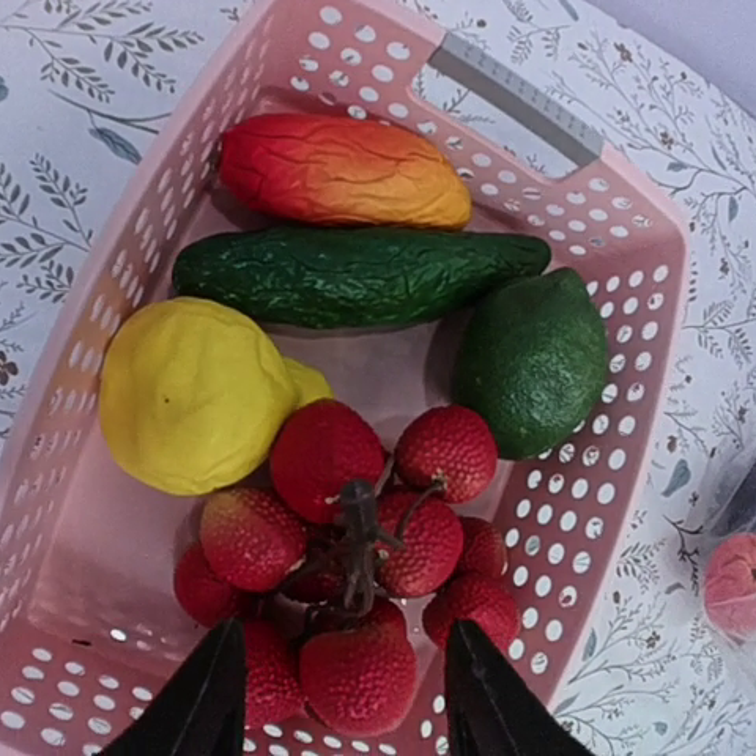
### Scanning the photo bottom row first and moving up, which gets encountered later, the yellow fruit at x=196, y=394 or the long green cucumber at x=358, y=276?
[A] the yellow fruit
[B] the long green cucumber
B

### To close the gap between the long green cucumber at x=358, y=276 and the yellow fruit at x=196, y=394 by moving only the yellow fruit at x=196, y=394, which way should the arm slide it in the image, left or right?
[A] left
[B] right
B

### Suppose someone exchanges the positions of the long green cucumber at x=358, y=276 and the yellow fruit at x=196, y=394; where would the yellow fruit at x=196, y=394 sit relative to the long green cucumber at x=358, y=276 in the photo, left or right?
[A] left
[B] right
B

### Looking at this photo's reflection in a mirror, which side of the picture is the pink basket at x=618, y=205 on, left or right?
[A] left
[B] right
A

